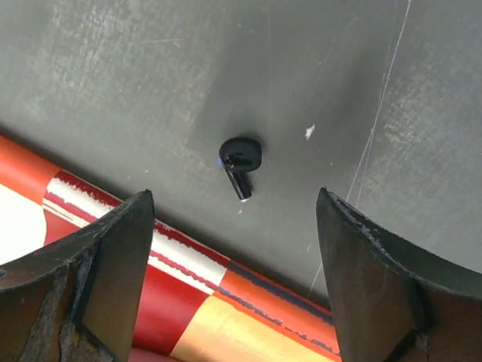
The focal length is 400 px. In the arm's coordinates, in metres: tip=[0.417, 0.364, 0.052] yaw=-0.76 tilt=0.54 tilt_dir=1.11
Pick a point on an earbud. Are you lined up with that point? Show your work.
Earbud: pixel (239, 153)
Going straight down, the gripper lands at: (244, 176)
Error right in the image ~ -0.003 m
Error up in the image ~ 0.011 m
Image right, in the arm's axes = (cos(yaw), sin(yaw)) = (cos(-0.76), sin(-0.76)) = (0.725, -0.689)
Image up, in the arm's axes = (-sin(yaw), cos(yaw)) = (0.689, 0.725)
Move = error right * image right + error up * image up = -0.003 * (0.725, -0.689) + 0.011 * (0.689, 0.725) = (0.005, 0.010) m
Goal = tip + move = (0.417, 0.364) + (0.005, 0.010) = (0.422, 0.374) m
Distance to move = sqrt(0.005**2 + 0.010**2) = 0.011 m
Lined up (within 0.02 m)? 0.011 < 0.02, so yes
